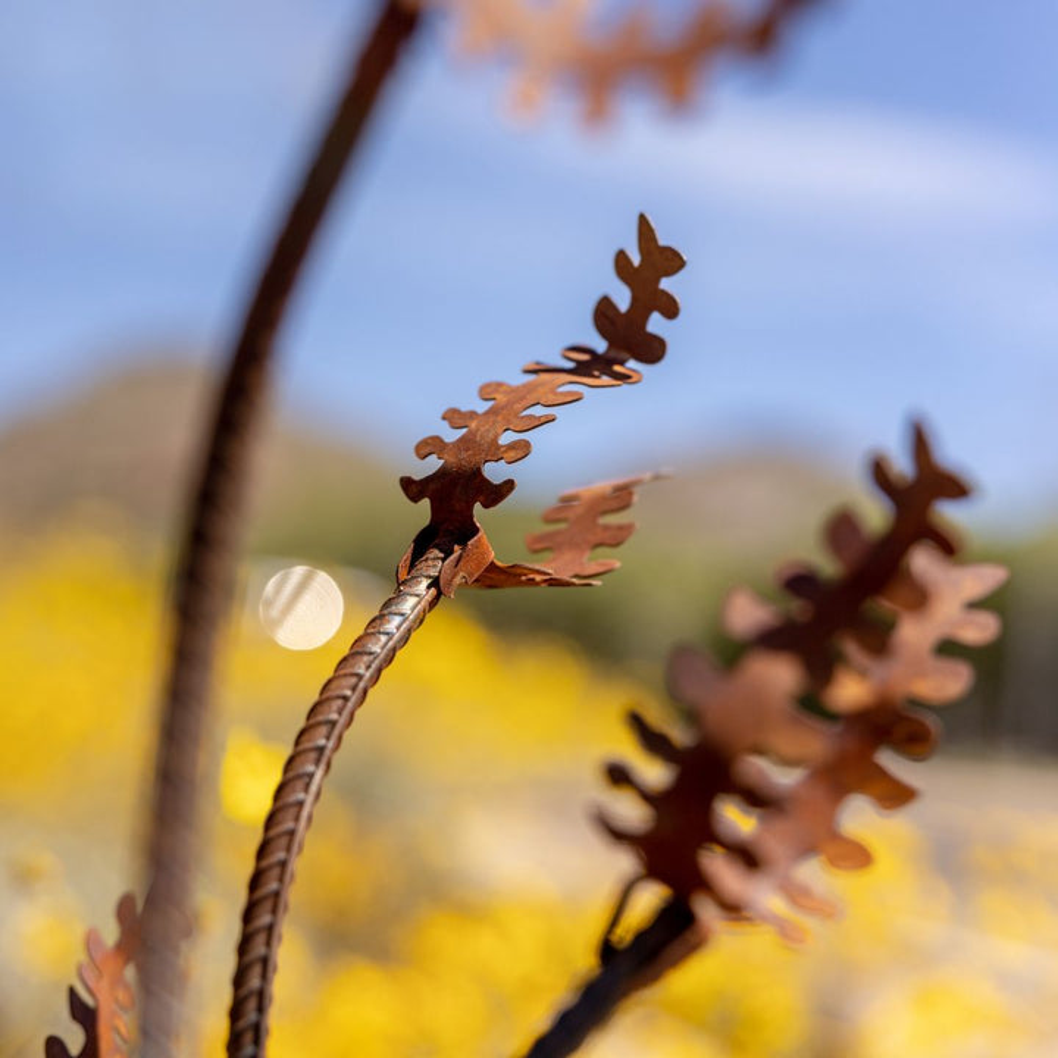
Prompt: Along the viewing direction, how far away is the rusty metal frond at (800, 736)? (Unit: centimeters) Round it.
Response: 66 centimeters

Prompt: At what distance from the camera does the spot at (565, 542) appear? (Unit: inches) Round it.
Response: 29 inches

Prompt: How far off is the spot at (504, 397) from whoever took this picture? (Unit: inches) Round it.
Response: 28 inches

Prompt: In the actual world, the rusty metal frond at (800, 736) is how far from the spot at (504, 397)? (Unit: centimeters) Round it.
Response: 16 centimeters

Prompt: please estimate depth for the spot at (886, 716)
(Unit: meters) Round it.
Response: 0.69 meters

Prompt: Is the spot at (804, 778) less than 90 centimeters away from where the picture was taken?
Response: yes

